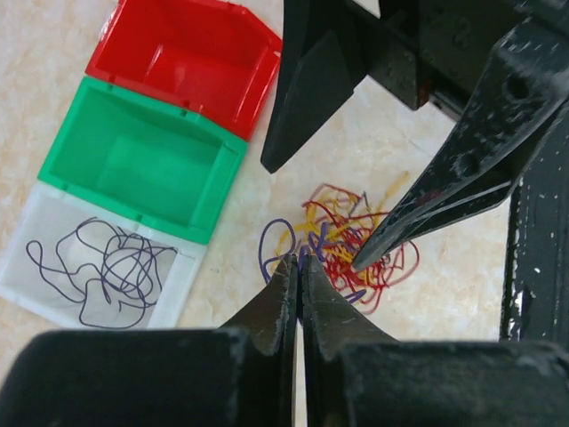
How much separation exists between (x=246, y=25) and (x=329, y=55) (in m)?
0.27

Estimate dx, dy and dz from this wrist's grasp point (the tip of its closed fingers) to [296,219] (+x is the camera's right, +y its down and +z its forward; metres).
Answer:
(0.008, -0.013, 0.285)

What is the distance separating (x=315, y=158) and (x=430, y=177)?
30.3cm

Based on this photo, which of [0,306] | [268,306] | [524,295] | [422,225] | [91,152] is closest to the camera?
[268,306]

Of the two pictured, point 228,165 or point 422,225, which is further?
point 228,165

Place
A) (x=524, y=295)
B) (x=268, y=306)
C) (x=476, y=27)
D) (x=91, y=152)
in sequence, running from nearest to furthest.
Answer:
(x=268, y=306)
(x=476, y=27)
(x=524, y=295)
(x=91, y=152)

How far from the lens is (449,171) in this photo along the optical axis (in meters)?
0.14

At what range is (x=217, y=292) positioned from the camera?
43.9 cm

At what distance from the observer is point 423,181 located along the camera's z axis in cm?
14.5

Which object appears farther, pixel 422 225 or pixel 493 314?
pixel 493 314

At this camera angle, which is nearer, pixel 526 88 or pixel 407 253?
pixel 526 88

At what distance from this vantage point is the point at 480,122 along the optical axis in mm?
119

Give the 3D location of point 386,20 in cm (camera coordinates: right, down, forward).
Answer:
(4.4, -8.4, 16.4)

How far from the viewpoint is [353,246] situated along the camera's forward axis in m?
0.42

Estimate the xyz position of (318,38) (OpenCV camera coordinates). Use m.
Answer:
(0.016, -0.079, 0.172)

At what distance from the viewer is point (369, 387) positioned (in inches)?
1.24

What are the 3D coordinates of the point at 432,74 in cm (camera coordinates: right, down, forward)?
(7.0, -6.6, 17.7)

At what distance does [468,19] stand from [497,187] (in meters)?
0.07

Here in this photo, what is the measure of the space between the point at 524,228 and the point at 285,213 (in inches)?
10.09

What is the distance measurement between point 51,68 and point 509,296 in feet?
2.04

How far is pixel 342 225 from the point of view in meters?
0.42

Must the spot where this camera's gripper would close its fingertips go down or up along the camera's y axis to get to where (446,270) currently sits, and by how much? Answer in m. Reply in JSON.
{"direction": "down", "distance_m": 0.042}

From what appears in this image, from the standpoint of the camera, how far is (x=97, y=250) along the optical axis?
1.502ft

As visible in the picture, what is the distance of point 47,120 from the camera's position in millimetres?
504

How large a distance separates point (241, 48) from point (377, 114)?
18.2cm

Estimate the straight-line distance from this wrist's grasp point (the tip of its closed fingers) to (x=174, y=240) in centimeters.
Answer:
27.0

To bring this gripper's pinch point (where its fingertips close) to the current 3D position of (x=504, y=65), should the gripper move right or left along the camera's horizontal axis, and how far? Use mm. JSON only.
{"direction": "right", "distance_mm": 52}
